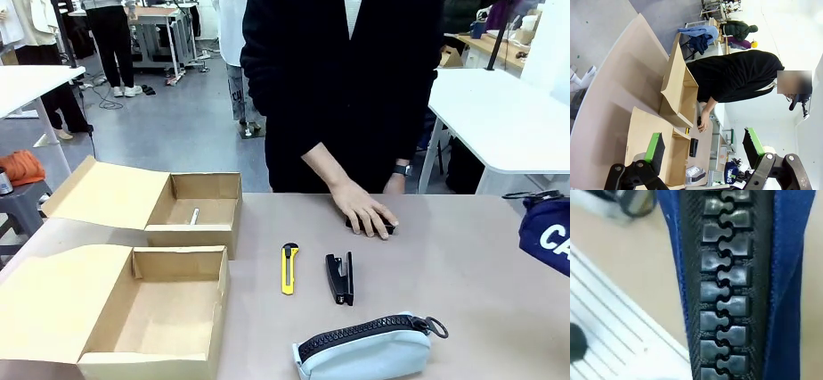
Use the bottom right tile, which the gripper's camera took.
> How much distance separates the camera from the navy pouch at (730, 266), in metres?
0.087
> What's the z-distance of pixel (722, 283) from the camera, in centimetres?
8.8
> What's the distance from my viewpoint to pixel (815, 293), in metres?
0.350
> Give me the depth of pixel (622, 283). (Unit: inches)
16.6
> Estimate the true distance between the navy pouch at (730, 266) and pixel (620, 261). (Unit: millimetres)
352
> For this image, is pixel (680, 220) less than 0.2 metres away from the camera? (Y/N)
Y
